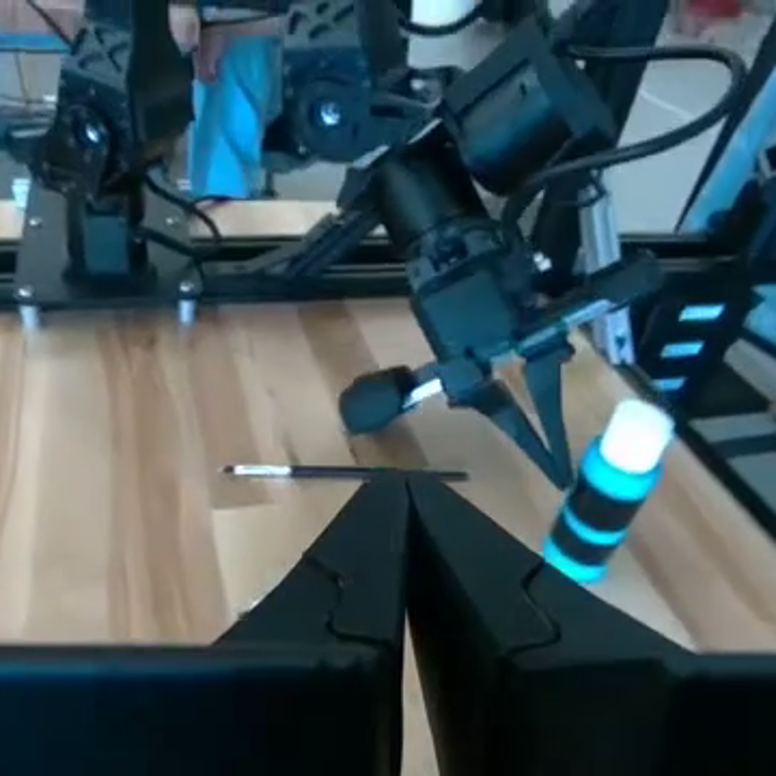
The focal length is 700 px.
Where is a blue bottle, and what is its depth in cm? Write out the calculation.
Position in the image: (611, 494)
Endpoints: (579, 472), (638, 506)
Size in pixels = sqrt((638 - 579)^2 + (506 - 472)^2) = 68 px
True size ≈ 3.1 cm
Distance = focal length * true size / size in pixels = 700 * 3.1 / 68 = 31.9 cm
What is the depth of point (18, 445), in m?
0.39
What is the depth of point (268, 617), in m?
0.06
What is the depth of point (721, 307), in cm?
66.8
